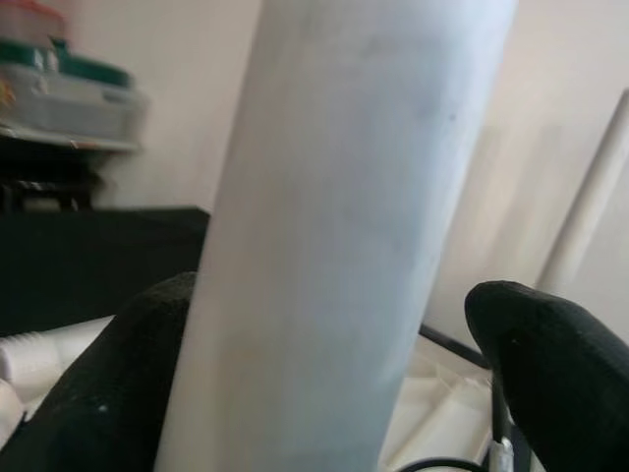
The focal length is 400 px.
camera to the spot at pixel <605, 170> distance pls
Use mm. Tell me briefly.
Close to 426 mm.
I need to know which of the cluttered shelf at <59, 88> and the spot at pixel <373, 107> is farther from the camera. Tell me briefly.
the cluttered shelf at <59, 88>
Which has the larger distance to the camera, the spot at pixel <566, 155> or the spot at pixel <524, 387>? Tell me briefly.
The more distant is the spot at pixel <566, 155>.
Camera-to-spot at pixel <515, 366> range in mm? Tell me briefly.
I'd say 78 mm.
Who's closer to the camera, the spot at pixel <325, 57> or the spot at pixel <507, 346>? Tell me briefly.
The spot at pixel <325, 57>, I think.
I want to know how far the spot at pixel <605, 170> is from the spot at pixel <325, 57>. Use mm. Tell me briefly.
approx 485 mm
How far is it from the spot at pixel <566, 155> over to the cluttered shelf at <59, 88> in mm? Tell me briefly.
Best guess: 995 mm.
